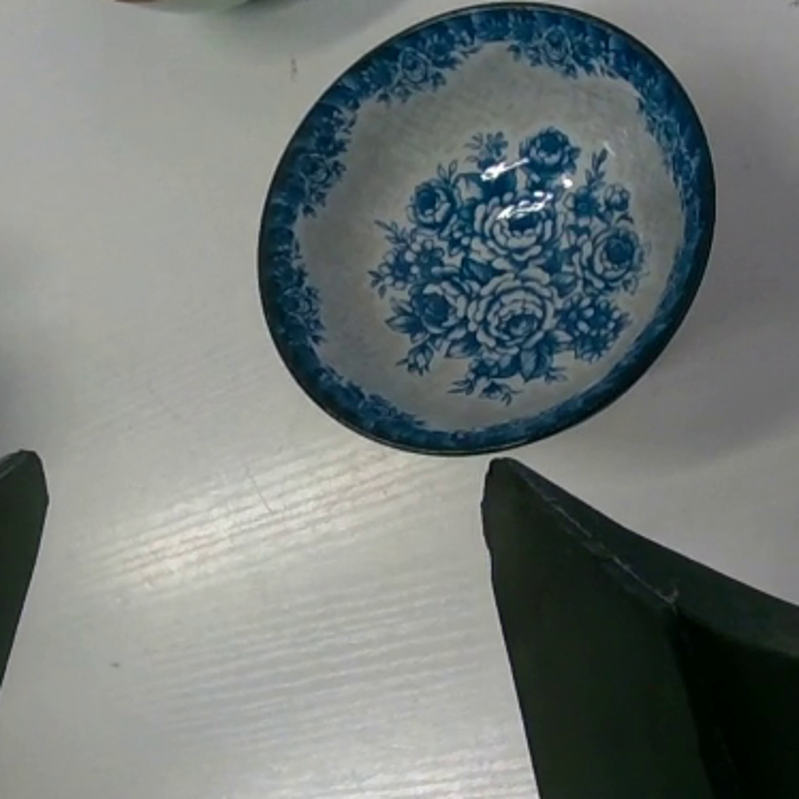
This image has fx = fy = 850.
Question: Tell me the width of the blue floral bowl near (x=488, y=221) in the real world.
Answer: 11.7 centimetres, roughly.

